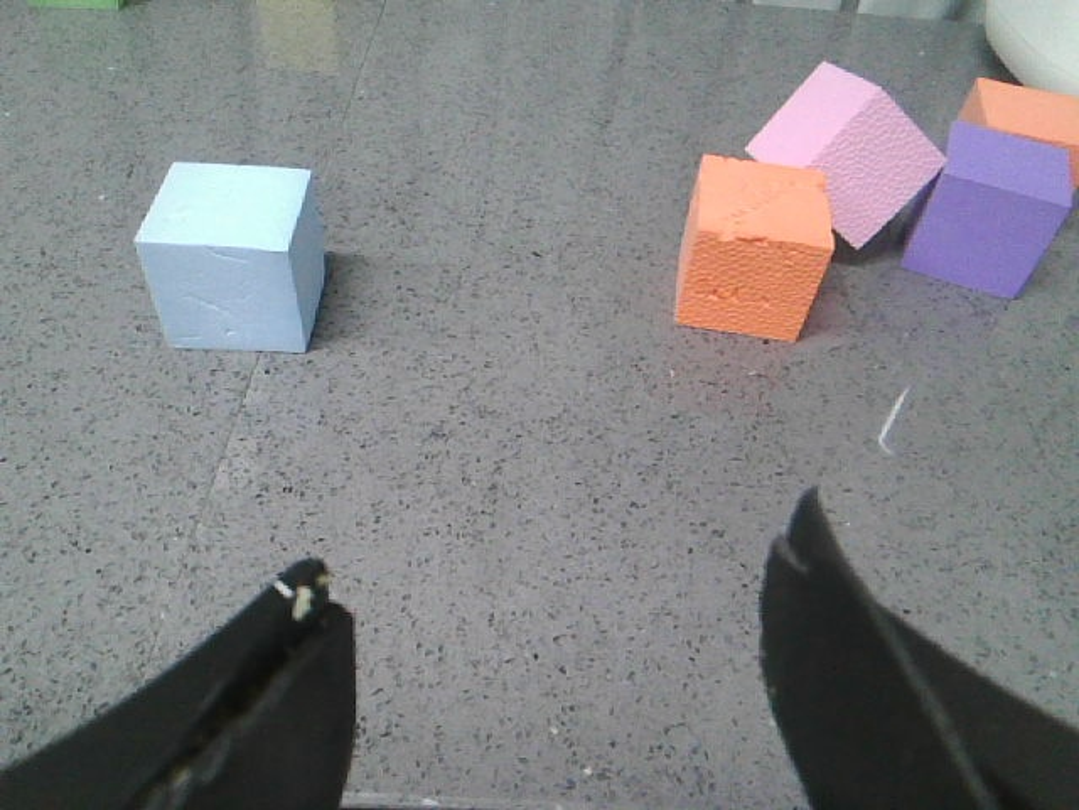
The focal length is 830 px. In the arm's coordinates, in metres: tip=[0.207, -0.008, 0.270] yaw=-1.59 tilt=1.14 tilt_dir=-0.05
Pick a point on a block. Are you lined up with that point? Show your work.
Block: at (840, 127)
Going straight down, the gripper lands: below the image
Gap right in the image ≈ 0.148 m
Gap up in the image ≈ 0.310 m
Image right, in the arm's axes = (cos(yaw), sin(yaw)) = (cos(-1.59), sin(-1.59)) = (-0.019, -1.000)
Image up, in the arm's axes = (-sin(yaw), cos(yaw)) = (1.000, -0.019)
Move = gap right × image right + gap up × image up = 0.148 × (-0.019, -1.000) + 0.310 × (1.000, -0.019) = (0.307, -0.154) m
Target = tip + move = (0.207, -0.008) + (0.307, -0.154) = (0.514, -0.162) m
Distance to move = √(0.307² + (-0.154)²) = 0.343 m
Lined up (within 0.02 m)? 0.343 ≥ 0.02, so no
